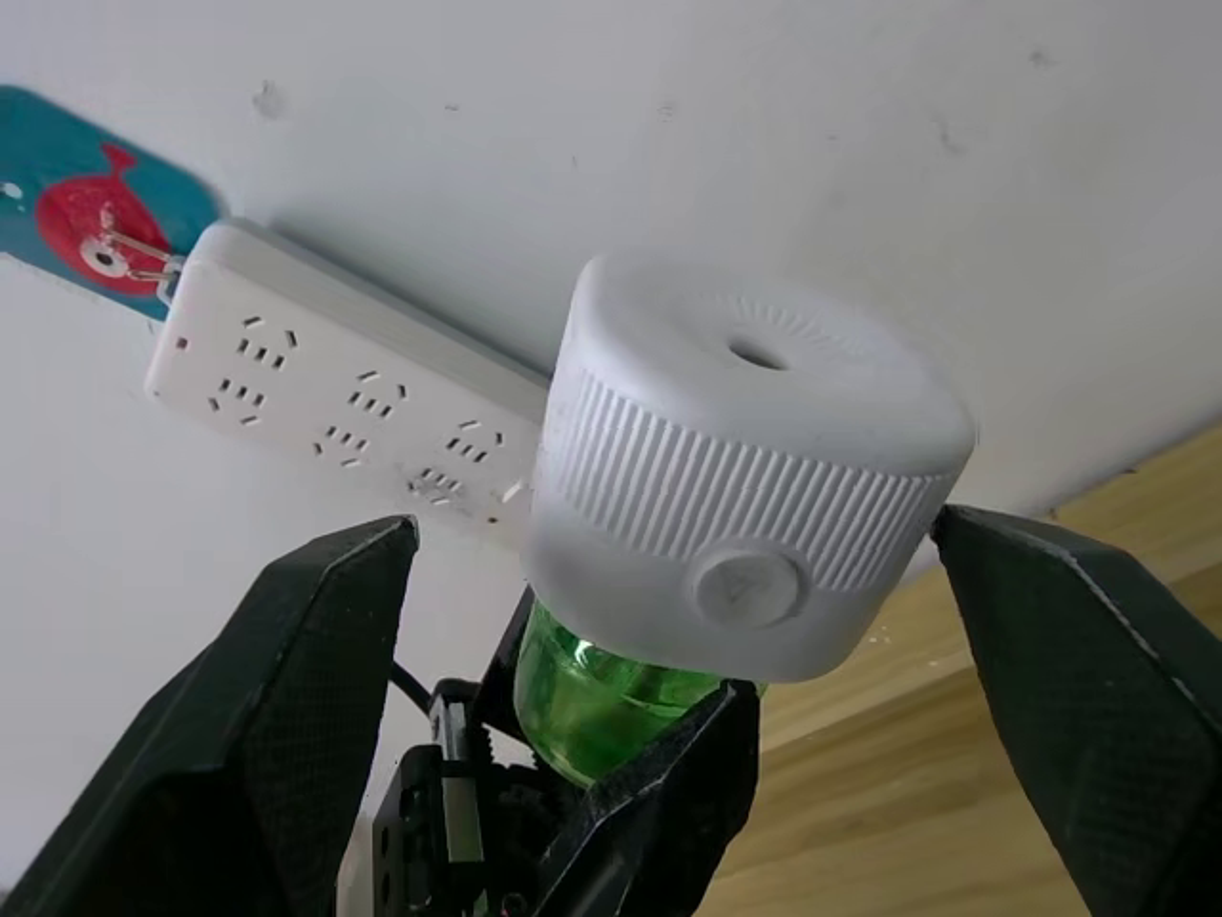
### What's the grasp width for the mosquito repellent heater? In millimeters, please.
50

### distance from camera to the mosquito repellent heater? In millimeters, please.
81

